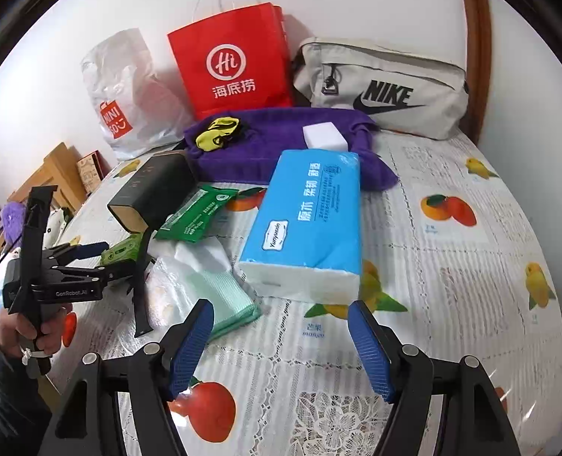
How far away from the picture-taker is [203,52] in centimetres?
35.8

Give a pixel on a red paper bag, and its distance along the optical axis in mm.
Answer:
[231, 61], 375 mm

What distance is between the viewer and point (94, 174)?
697 mm

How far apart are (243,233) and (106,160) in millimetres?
862

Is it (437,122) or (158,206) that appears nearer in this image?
(158,206)

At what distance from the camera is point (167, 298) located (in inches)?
7.31

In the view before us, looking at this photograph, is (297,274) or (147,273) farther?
(147,273)

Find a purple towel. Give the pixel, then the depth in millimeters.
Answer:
[276,146], 369 millimeters

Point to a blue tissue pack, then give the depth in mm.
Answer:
(309, 221), 173 mm

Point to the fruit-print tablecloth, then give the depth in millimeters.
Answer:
(444, 288), 171 millimeters

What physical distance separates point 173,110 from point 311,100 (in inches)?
12.58

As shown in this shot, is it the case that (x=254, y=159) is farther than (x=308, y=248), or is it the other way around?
(x=254, y=159)

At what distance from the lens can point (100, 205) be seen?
0.385 meters

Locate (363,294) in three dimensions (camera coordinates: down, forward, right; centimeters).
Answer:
(5.8, 18.5, 7.2)

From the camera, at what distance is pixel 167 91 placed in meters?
0.426

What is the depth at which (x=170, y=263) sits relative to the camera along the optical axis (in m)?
0.201

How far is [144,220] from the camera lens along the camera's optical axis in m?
0.250

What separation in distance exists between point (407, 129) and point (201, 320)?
0.459 m

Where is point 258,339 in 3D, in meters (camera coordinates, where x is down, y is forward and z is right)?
(0.091, 0.173, -0.018)

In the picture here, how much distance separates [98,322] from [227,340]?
0.591 feet

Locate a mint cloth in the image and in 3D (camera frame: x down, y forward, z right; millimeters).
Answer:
(220, 291), at (56, 192, -54)

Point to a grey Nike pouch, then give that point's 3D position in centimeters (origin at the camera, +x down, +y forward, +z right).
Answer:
(385, 90), at (-25.3, 33.1, 18.7)

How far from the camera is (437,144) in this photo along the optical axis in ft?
1.131
